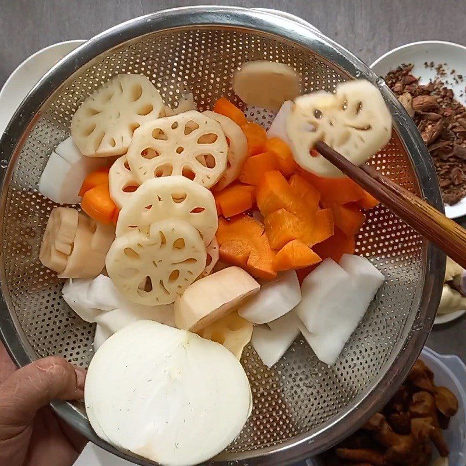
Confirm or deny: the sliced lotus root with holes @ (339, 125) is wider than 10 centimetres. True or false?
false
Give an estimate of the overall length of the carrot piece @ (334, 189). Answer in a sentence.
It's 4.1 centimetres long.
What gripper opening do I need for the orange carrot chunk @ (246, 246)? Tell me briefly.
roughly 2.9 centimetres
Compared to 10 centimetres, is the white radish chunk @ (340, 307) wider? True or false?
false
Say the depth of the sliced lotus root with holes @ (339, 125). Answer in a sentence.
It's 40.6 centimetres away.
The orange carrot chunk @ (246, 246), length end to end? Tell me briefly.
Estimated 4.8 centimetres.
